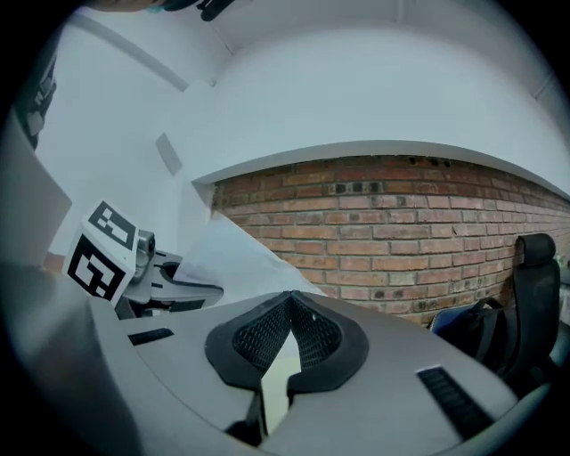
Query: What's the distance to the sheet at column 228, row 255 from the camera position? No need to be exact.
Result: About 0.16 m
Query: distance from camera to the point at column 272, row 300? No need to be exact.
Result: About 0.09 m
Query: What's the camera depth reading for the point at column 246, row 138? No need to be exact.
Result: About 0.50 m
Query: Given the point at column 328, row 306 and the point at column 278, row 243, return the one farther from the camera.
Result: The point at column 278, row 243
